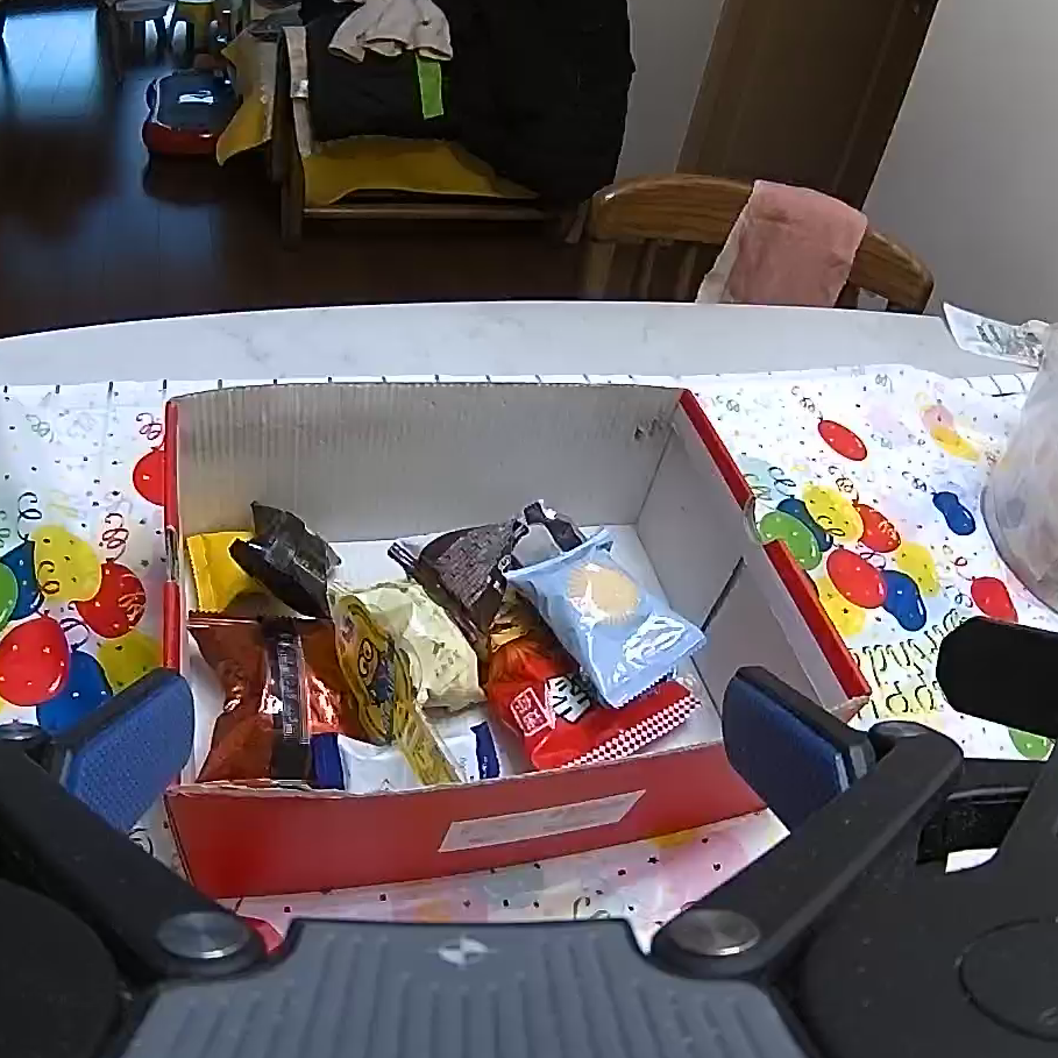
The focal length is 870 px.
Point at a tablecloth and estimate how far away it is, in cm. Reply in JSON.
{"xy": [5, 603], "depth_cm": 41.7}
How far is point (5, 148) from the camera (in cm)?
245.6
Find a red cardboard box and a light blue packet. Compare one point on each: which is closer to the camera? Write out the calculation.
Red cardboard box: at (529, 842), depth ≈ 34.1 cm
Light blue packet: at (610, 620), depth ≈ 39.5 cm
Depths: 34.1 < 39.5
Answer: red cardboard box
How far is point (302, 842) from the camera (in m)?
0.29
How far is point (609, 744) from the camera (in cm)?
39.1
